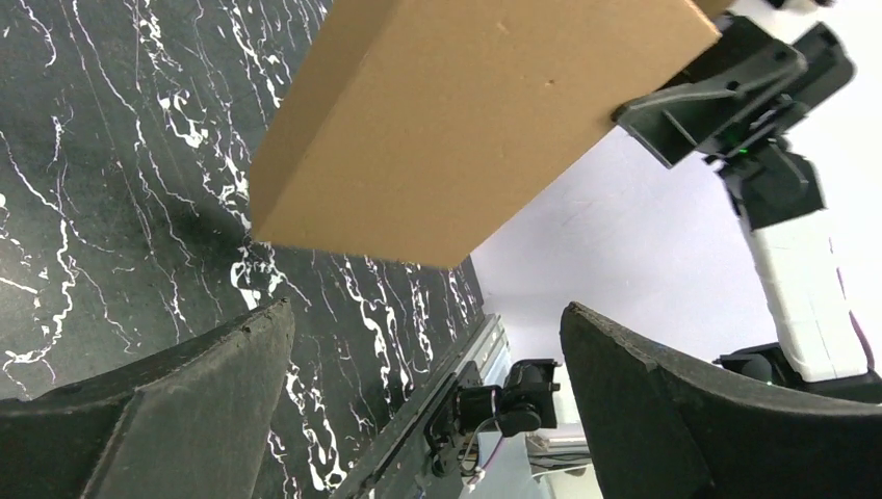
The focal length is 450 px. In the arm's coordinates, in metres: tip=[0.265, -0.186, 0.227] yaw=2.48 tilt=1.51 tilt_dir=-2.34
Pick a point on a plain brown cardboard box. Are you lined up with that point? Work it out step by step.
Plain brown cardboard box: at (451, 101)
Where the gripper would land, going straight down: (63, 386)
Gap right in the image ≈ 0.026 m
Gap up in the image ≈ 0.132 m
Image right, in the arm's axes = (cos(yaw), sin(yaw)) = (cos(2.48), sin(2.48)) = (-0.789, 0.614)
Image up, in the arm's axes = (-sin(yaw), cos(yaw)) = (-0.614, -0.789)
Move = gap right * image right + gap up * image up = 0.026 * (-0.789, 0.614) + 0.132 * (-0.614, -0.789) = (-0.102, -0.088) m
Goal = tip + move = (0.265, -0.186) + (-0.102, -0.088) = (0.163, -0.274) m
Length of the move = sqrt((-0.102)^2 + (-0.088)^2) = 0.135 m
Lined up (within 0.02 m)? 0.135 >= 0.02, so no
